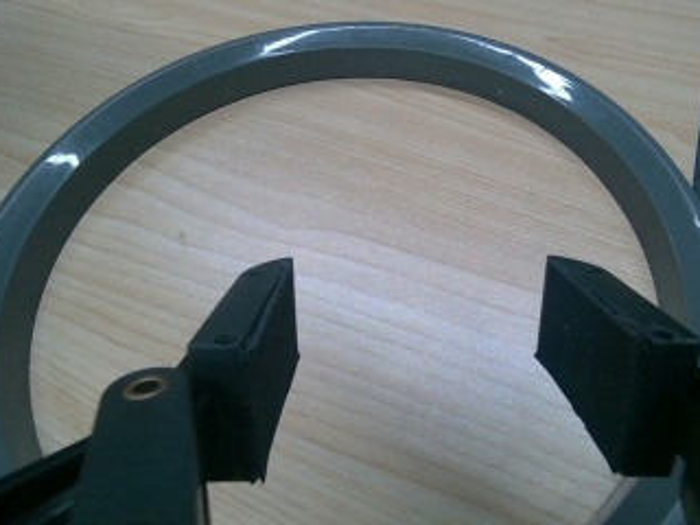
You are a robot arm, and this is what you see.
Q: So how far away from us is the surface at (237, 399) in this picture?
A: About 7.0 centimetres
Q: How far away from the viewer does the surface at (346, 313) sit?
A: About 16.8 centimetres
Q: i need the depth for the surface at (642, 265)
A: About 16.7 centimetres
